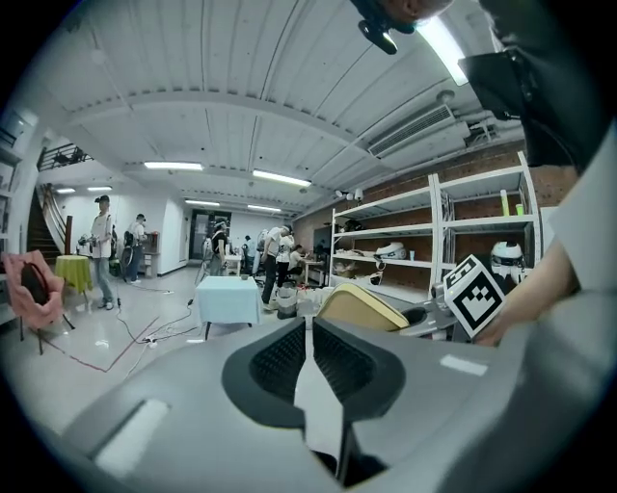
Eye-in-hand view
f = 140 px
Tell me the distance from the camera to pixel [310, 171]. [meters] A rough figure will do. Leave out the unit. Answer: 3.2
Tell me if pixel [415, 172] is nearer to the camera than 3.1 metres. Answer: yes
How far does pixel [295, 285] lie from the point of view of this shot? [meters] A rough figure will do. Leave out the unit. Answer: 4.3
